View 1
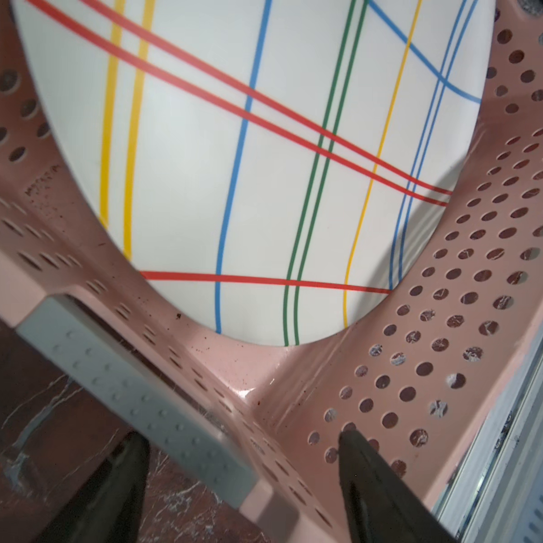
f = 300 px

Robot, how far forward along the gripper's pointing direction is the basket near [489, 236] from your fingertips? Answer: 10 cm.
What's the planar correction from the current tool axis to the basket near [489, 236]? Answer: Right: 14 cm, then up: 3 cm.
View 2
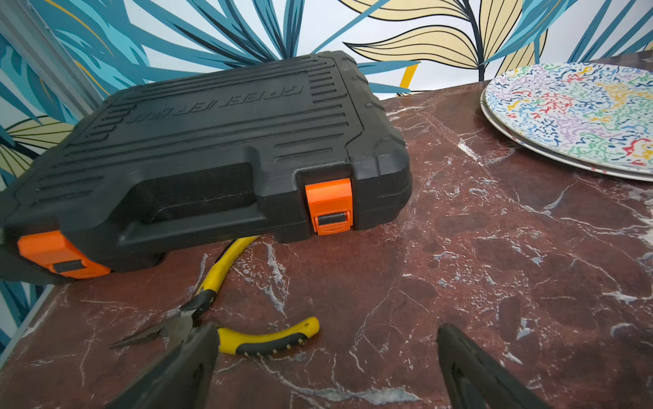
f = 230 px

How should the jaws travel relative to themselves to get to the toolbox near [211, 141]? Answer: Left: 11 cm, then up: 4 cm, then forward: 16 cm.
